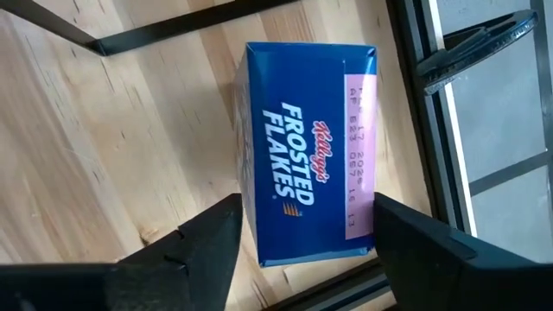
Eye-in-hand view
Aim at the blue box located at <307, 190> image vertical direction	up
